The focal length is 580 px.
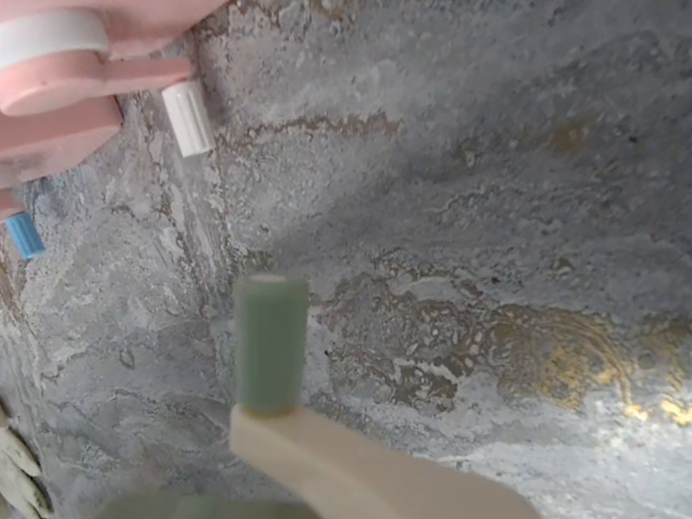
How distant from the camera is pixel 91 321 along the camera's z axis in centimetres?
30.6

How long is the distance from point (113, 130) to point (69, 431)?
0.23 m

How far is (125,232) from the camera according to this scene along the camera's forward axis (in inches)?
10.22

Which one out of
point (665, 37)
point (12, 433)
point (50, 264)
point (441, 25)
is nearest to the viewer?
point (665, 37)

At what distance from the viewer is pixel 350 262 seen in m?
0.18

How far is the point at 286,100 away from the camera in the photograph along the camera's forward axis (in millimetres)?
183

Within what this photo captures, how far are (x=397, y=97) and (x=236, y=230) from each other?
3.22 inches

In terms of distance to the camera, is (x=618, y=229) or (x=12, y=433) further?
(x=12, y=433)

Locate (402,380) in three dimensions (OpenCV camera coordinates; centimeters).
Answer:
(1.8, 3.7, 18.6)

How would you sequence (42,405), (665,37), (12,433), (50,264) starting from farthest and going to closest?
(12,433)
(42,405)
(50,264)
(665,37)

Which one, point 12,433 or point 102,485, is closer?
point 102,485

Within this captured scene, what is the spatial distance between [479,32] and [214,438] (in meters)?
0.20

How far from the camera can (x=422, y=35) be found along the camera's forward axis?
15.1 cm

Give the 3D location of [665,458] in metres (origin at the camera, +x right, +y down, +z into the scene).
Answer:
(0.079, 0.046, 0.142)

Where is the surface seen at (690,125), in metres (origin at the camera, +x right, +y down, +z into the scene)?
(0.069, -0.024, 0.121)

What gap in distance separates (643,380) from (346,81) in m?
0.11

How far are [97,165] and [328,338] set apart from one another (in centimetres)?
13.2

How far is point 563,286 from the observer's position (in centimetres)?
14.6

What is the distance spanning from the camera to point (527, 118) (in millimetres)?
140

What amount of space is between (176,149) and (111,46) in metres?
0.06

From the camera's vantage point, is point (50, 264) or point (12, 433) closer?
point (50, 264)

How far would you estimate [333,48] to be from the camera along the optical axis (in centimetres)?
16.7

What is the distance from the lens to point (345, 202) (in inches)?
7.08
